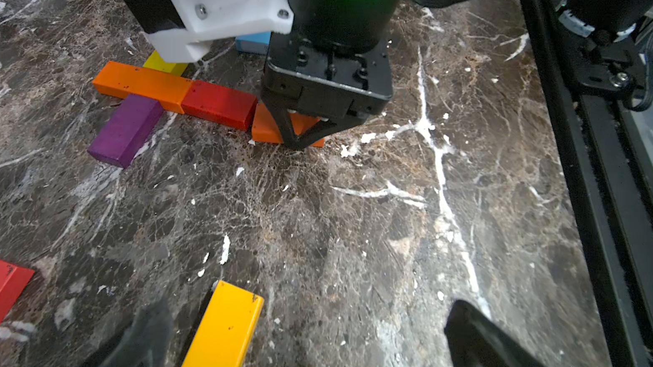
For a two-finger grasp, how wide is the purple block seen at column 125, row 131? 0.033m
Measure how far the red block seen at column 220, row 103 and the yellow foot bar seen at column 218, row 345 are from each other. 0.167m
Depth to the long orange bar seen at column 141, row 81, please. 0.255m
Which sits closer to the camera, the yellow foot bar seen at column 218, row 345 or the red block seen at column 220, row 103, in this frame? the yellow foot bar
